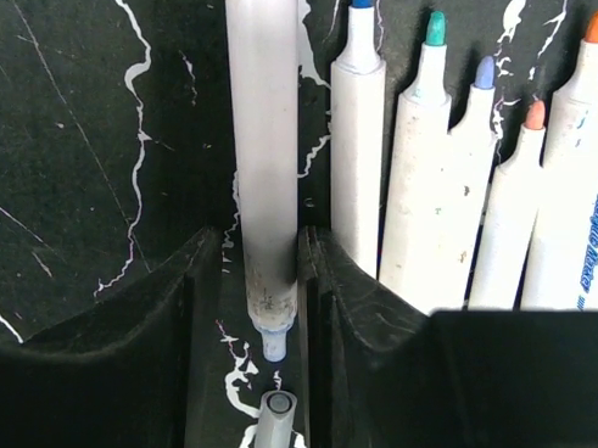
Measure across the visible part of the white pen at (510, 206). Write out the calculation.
True size: about 1.3 cm
Opposite edges: (487, 201), (536, 212)
Size in pixels = sqrt((536 - 487)^2 + (212 - 201)^2) = 50 px
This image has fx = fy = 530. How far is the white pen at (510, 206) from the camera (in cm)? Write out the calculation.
Distance from the camera = focal length * true size / size in pixels = 530 * 1.3 / 50 = 13.8 cm
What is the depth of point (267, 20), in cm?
10.2
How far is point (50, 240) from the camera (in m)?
0.151
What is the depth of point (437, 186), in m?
0.138
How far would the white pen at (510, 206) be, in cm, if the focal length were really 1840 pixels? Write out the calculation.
Distance from the camera = focal length * true size / size in pixels = 1840 * 1.3 / 50 = 47.8 cm
